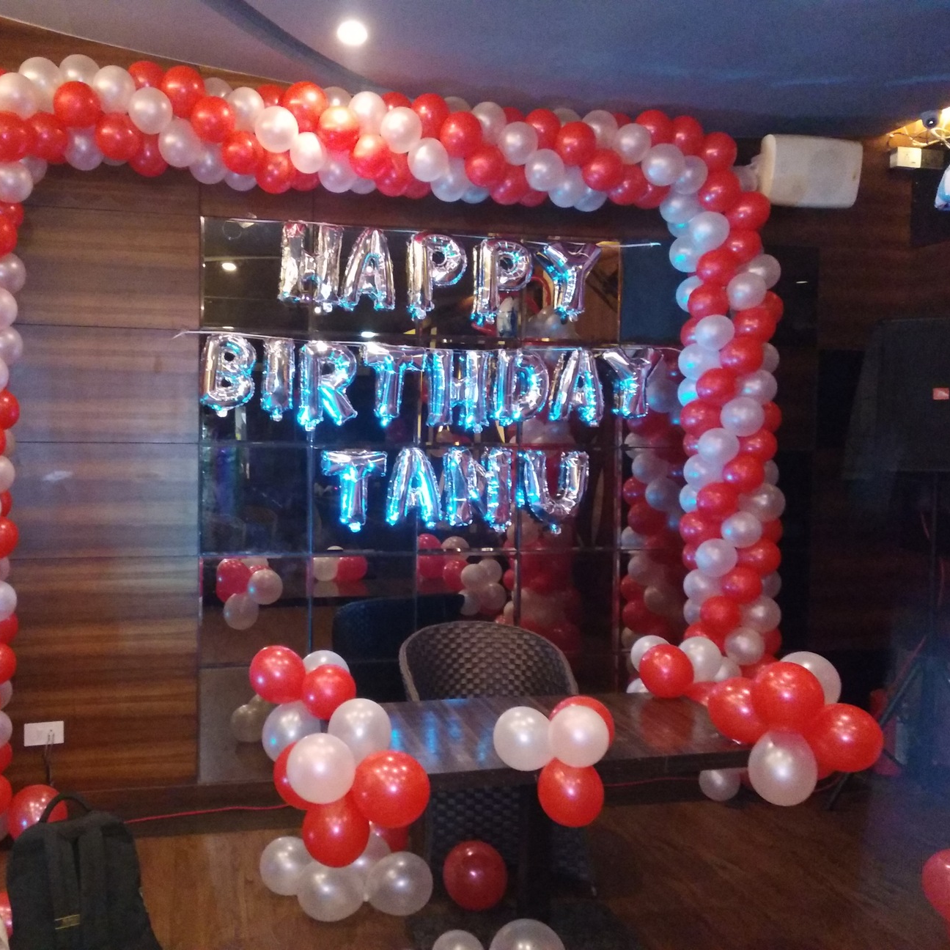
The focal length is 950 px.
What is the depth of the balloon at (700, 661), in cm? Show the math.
Edge pixels: (693, 636), (713, 680)
Physical span: about 15.9 cm
Span in the image = sqrt((713 - 693)^2 + (680 - 636)^2) = 48 px
Distance from the camera = focal length * physical span / span in the image = 950 * 15.9 / 48 = 314.7 cm
